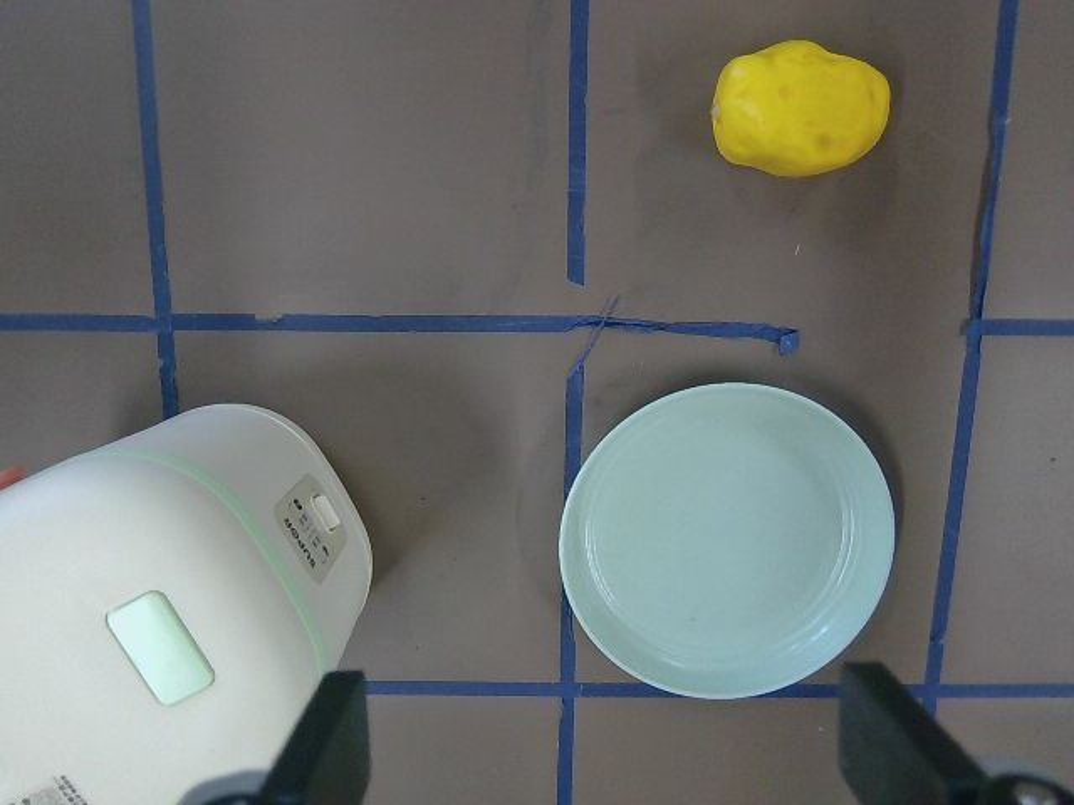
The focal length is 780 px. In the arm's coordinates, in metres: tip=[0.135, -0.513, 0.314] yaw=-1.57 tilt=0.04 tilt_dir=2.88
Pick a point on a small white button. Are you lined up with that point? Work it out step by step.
Small white button: pixel (323, 503)
Where the gripper would land: (568, 427)
Offset right in the picture ≈ -0.129 m
Offset up in the picture ≈ -0.026 m
Picture right, in the arm's axes = (cos(yaw), sin(yaw)) = (cos(-1.57), sin(-1.57)) = (0.001, -1.000)
Picture up, in the arm's axes = (-sin(yaw), cos(yaw)) = (1.000, 0.001)
Move = offset right * picture right + offset up * picture up = -0.129 * (0.001, -1.000) + (-0.026) * (1.000, 0.001) = (-0.026, 0.129) m
Goal = tip + move = (0.135, -0.513) + (-0.026, 0.129) = (0.109, -0.384) m
Distance to move = sqrt((-0.026)^2 + 0.129^2) = 0.132 m
Lined up (within 0.02 m)? 0.132 >= 0.02, so no
